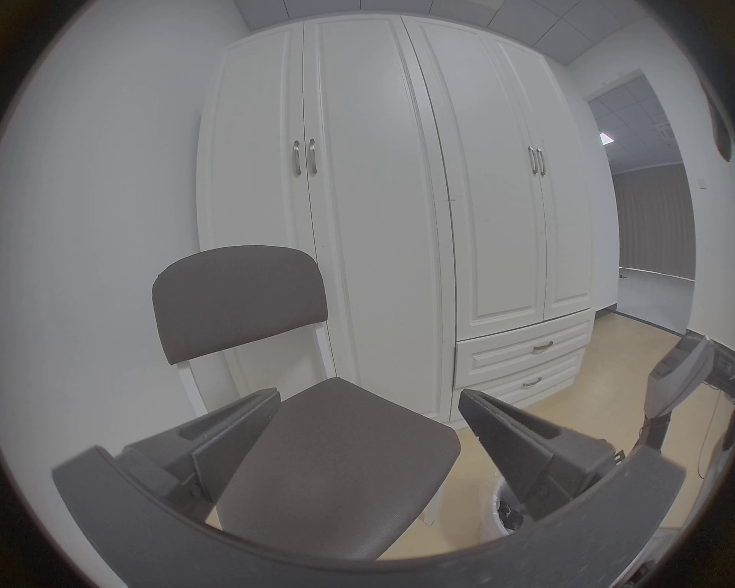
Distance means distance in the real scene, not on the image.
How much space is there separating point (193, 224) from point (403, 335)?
0.843 meters

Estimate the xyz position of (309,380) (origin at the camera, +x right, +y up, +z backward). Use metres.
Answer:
(-0.190, -0.285, -0.618)

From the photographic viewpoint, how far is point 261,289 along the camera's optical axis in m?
0.401

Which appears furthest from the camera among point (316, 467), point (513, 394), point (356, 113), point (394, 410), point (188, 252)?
point (513, 394)

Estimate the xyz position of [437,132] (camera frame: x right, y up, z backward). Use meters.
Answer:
(0.215, 0.496, -0.479)

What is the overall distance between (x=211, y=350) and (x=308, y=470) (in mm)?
284

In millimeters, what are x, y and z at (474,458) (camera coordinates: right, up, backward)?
(403, -612, -554)

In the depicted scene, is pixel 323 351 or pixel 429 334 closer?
pixel 323 351

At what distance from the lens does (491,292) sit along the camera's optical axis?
23.05 inches

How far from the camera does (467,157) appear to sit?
1.631ft

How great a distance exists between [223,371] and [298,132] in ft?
3.155

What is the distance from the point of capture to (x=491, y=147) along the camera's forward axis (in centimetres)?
48.9

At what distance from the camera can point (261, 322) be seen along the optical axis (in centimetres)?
39.5

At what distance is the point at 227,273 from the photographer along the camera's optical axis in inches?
13.83

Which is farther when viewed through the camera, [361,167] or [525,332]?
[525,332]

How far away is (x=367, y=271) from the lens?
0.561 m

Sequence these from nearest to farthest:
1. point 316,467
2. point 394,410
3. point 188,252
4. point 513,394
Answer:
1. point 316,467
2. point 394,410
3. point 188,252
4. point 513,394

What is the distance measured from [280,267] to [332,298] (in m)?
0.183

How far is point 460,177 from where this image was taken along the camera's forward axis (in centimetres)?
51.0

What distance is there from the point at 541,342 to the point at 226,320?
101.5 cm

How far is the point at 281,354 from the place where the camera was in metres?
0.596

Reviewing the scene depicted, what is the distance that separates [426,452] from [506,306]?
1.826 ft

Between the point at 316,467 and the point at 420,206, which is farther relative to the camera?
the point at 420,206
